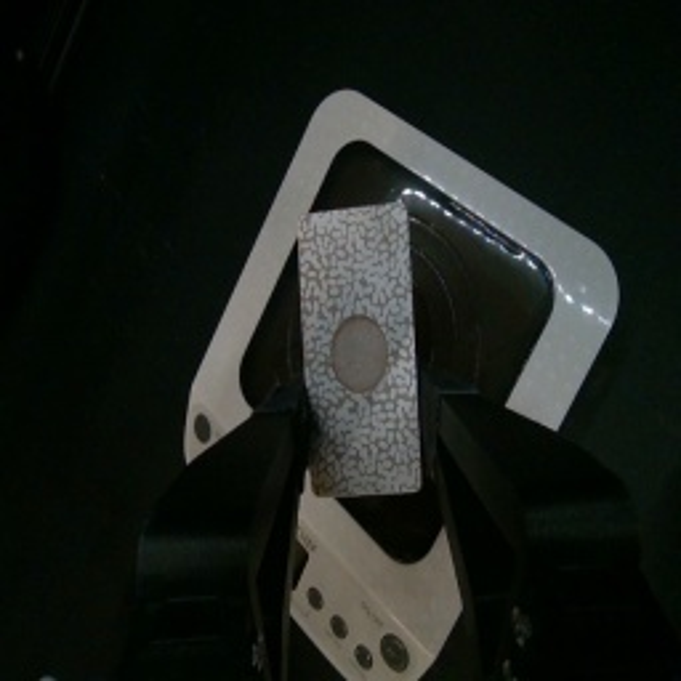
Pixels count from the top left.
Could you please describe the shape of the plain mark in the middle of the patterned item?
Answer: It is an oval.
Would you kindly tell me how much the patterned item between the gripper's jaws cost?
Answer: Sorry, the photo can't show its price
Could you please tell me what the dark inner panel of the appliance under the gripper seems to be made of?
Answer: Glossy glass, it seems
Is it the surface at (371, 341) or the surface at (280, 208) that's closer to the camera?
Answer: surface at (371, 341)
